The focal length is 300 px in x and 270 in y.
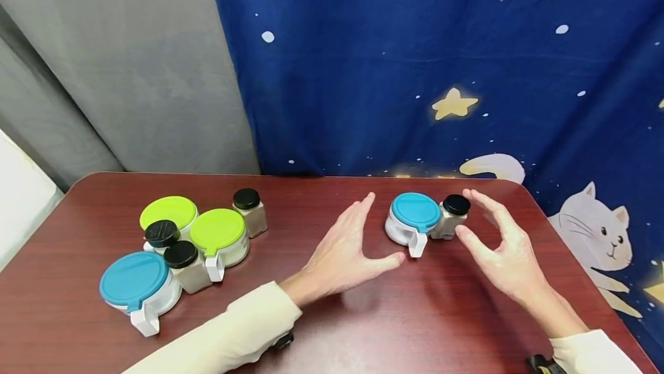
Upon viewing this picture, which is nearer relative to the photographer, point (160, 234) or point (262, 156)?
point (160, 234)

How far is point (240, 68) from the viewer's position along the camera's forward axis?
457 millimetres

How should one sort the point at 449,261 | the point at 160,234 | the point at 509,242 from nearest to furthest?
the point at 509,242 < the point at 160,234 < the point at 449,261

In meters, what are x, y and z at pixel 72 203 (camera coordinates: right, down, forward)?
(-0.527, 0.037, 0.595)

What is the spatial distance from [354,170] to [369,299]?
1.021ft

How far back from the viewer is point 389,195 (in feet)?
2.13

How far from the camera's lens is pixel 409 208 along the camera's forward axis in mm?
522

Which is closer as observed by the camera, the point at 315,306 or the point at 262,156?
the point at 315,306

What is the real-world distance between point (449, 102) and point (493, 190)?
28.7cm

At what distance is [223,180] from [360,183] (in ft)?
1.00

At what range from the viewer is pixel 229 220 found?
477 mm

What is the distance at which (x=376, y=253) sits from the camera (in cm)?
55.5

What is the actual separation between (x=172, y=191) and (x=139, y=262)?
223 millimetres

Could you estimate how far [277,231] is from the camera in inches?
22.05

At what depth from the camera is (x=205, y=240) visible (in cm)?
44.7

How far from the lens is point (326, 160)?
2.112ft

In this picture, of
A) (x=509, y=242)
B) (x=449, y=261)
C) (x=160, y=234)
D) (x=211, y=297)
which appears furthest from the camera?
(x=449, y=261)

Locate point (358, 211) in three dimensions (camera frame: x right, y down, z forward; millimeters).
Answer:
(38, 39, 419)

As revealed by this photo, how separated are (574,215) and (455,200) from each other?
0.805ft

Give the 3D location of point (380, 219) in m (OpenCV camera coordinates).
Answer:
(0.097, 0.070, 0.593)

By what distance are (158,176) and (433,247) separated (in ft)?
1.93

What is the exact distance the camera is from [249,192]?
50.2 centimetres

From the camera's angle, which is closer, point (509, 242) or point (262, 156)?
point (509, 242)
